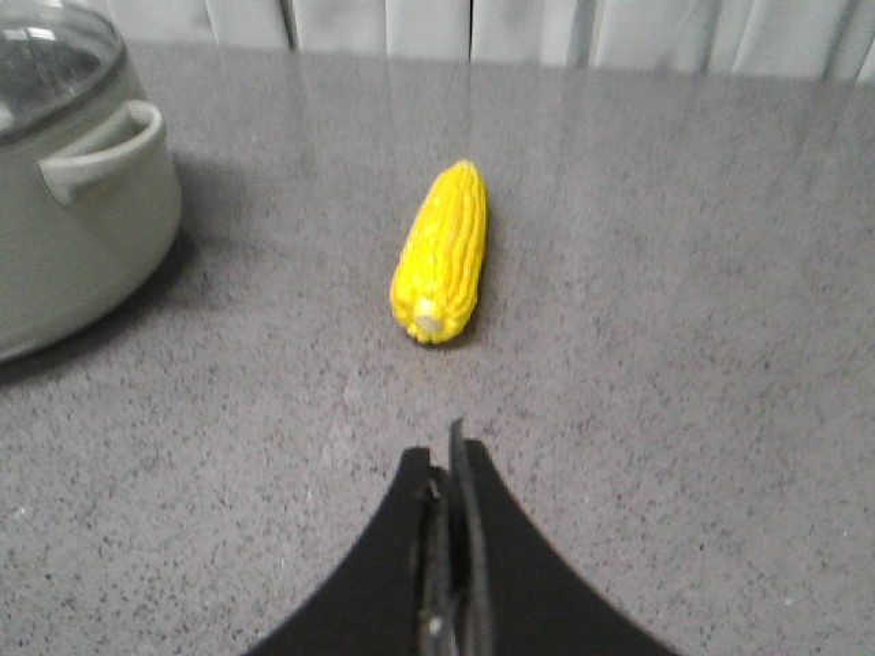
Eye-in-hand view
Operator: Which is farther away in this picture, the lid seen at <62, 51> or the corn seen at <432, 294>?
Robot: The lid.
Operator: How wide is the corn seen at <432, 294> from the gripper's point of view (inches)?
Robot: Approximately 1.9 in.
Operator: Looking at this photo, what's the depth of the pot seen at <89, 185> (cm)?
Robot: Approximately 35.3 cm.
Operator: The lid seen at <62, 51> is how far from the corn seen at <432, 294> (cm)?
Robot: Approximately 30.2 cm.
